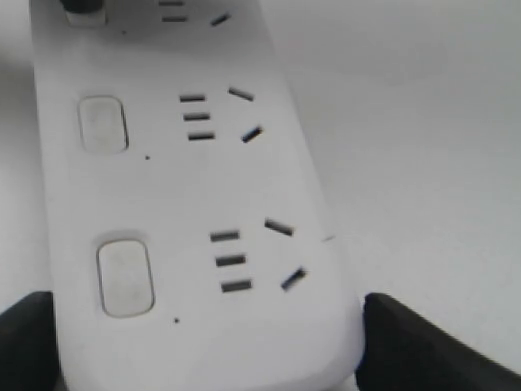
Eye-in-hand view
To increase the gap between the switch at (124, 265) and the power strip by moving only the switch, do I sweep it right or left in the image?
Left

Starting above the power strip, does the gripper need to move right in the image to reach the switch?
No

